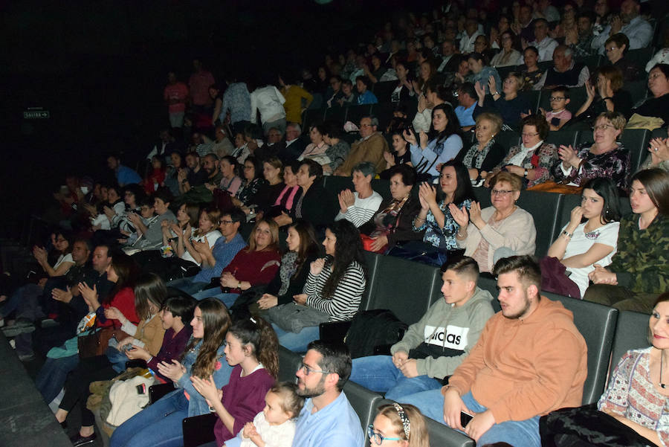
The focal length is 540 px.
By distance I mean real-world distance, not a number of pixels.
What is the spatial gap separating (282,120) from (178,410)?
4916 mm

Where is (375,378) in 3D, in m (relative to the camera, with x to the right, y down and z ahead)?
(0.20, 0.76, 2.61)

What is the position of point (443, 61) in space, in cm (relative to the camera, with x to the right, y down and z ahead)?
(137, -204, 674)

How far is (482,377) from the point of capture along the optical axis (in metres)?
2.17

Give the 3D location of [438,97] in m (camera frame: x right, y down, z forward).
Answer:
(0.98, -1.18, 5.04)

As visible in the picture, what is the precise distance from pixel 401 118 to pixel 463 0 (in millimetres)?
4803

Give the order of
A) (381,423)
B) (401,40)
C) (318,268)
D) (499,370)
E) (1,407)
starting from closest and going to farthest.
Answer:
(381,423) → (499,370) → (1,407) → (318,268) → (401,40)

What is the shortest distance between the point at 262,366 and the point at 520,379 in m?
1.14

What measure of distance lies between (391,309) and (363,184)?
139 cm

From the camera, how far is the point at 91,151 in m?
9.31

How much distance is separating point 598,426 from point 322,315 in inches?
70.6

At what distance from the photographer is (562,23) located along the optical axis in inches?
237

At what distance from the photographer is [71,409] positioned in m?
3.82

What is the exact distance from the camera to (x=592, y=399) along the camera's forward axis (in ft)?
6.73

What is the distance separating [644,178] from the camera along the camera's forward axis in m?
2.58

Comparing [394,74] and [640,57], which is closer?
[640,57]

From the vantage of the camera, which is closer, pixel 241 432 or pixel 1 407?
pixel 241 432

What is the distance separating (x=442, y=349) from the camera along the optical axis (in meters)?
2.46

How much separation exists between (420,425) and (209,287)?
9.32ft

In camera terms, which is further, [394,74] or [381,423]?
[394,74]

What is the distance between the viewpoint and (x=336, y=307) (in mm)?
3141

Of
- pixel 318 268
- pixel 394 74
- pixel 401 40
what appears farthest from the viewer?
pixel 401 40

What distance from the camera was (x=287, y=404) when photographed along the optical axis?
2.16 metres
